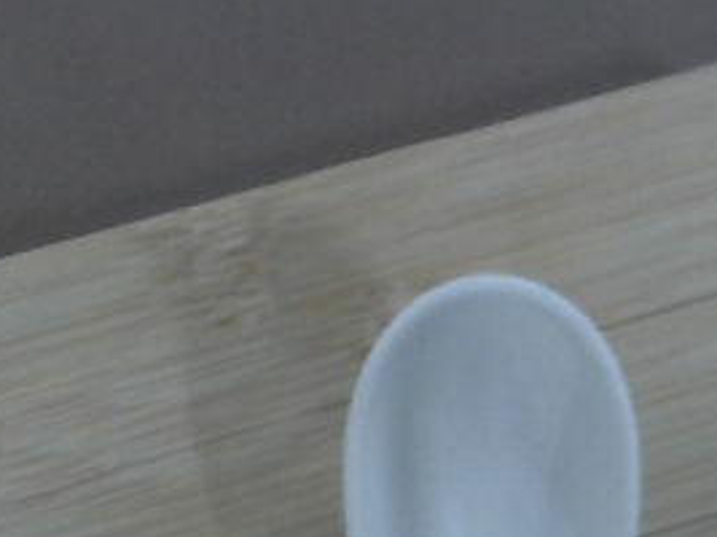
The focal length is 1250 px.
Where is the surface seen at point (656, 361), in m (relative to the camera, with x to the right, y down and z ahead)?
(0.044, 0.014, 0.183)

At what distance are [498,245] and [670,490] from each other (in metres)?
0.044

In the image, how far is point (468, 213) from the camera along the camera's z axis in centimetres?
18.5

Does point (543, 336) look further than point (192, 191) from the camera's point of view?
No

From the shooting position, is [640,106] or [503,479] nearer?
[503,479]

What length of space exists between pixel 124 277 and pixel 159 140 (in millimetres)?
29

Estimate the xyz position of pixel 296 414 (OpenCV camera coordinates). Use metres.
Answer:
(-0.009, 0.021, 0.180)

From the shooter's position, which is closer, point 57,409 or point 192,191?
point 57,409

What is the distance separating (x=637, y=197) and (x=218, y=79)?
0.227 ft

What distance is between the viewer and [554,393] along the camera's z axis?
0.567ft

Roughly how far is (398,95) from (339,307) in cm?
4.1

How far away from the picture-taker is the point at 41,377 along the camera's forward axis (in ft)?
0.591

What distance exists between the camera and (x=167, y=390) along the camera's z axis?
180 mm

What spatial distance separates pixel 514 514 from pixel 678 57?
0.278 feet

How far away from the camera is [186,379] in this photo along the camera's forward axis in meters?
0.181

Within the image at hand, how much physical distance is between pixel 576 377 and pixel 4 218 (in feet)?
0.302

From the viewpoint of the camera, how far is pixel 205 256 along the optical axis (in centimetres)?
18.3

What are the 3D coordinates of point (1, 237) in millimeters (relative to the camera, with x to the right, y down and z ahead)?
(-56, -5, 198)

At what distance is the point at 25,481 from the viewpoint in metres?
0.178

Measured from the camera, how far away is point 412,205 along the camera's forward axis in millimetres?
185

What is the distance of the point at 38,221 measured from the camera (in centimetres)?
19.8
